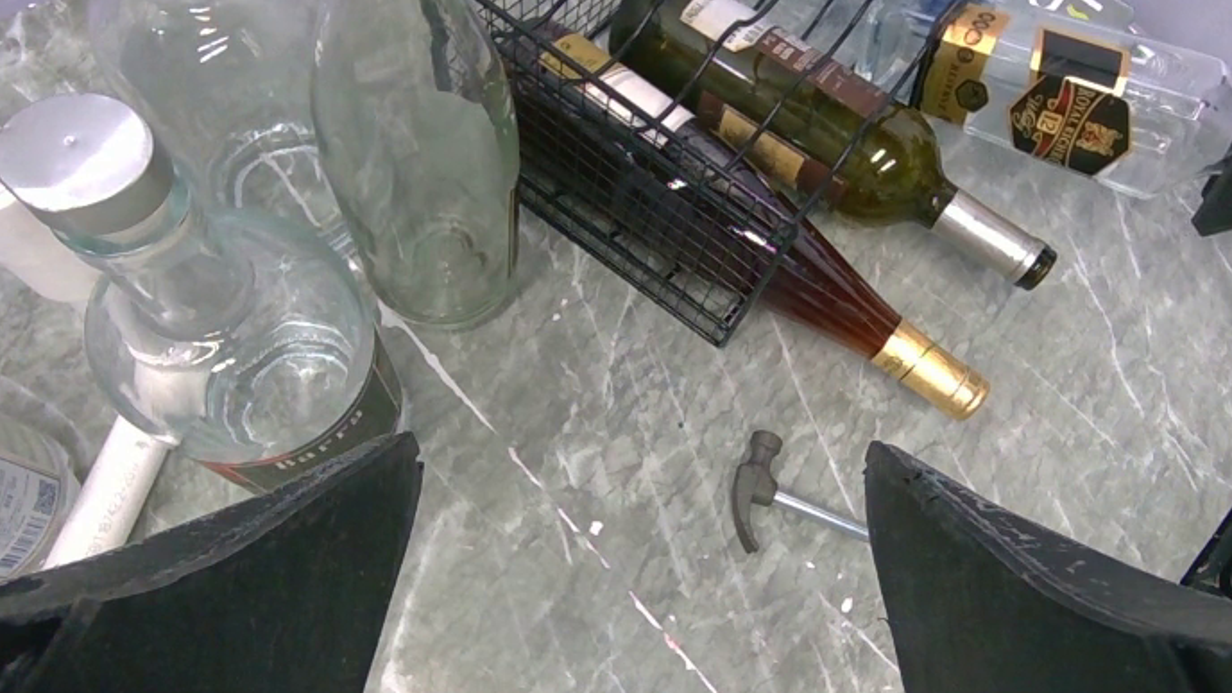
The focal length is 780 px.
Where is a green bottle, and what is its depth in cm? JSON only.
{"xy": [675, 13], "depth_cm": 44.3}
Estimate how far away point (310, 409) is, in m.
0.284
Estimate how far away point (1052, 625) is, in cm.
7.8
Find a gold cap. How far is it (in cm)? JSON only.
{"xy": [912, 360], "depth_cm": 42.0}
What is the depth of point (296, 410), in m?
0.281
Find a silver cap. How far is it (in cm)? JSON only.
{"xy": [79, 156], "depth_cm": 17.7}
